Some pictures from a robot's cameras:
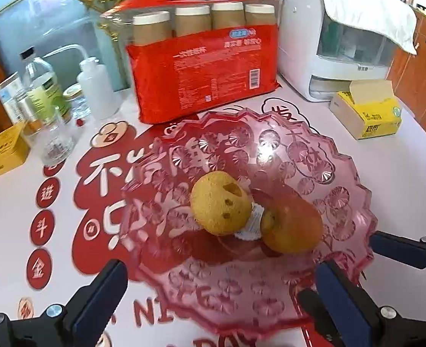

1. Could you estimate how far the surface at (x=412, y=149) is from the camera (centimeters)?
37.4
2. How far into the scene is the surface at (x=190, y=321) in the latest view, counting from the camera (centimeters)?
21.2
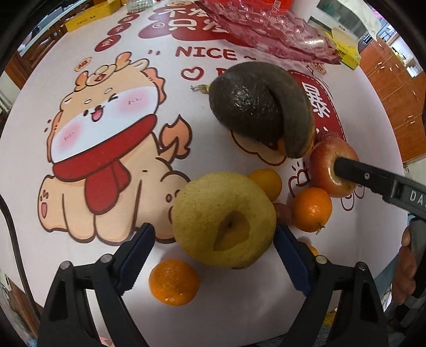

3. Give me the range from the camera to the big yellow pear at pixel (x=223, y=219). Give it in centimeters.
8.8
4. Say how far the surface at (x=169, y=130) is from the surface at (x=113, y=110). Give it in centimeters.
7.8
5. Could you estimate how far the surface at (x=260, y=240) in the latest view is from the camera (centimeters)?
9.2
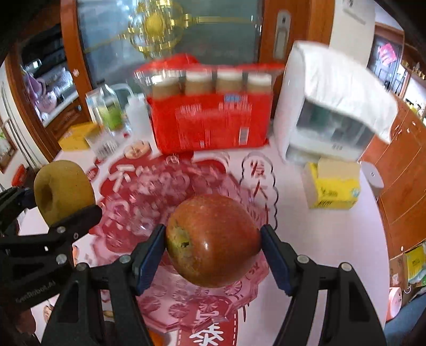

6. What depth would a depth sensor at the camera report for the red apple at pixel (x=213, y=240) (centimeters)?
8.8
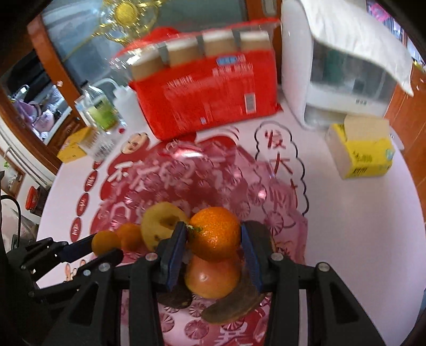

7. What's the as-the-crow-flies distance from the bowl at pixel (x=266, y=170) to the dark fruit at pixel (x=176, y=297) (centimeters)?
18.1
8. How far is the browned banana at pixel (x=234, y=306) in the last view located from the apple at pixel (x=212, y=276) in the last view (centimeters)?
4.0
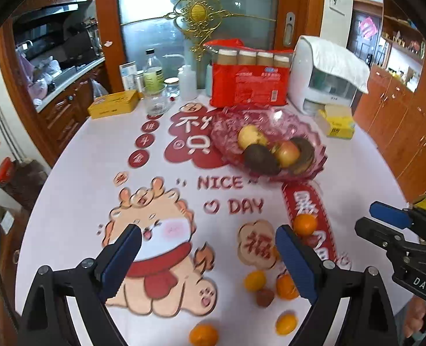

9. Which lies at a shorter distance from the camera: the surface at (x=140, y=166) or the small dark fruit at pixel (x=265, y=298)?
small dark fruit at pixel (x=265, y=298)
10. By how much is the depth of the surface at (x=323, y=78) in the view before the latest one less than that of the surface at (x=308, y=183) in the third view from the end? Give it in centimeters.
14.4
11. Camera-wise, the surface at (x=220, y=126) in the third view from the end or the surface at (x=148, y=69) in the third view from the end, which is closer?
surface at (x=148, y=69) in the third view from the end
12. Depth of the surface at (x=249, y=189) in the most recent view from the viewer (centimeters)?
35.6
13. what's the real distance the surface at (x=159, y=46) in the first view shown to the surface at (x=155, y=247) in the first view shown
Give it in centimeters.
27.4
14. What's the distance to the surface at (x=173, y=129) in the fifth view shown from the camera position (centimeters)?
48.4
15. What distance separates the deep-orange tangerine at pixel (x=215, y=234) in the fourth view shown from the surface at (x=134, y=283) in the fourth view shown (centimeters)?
6.5
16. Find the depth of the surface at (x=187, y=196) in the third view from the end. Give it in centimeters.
30.5
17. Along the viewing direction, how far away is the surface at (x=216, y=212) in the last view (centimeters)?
32.1
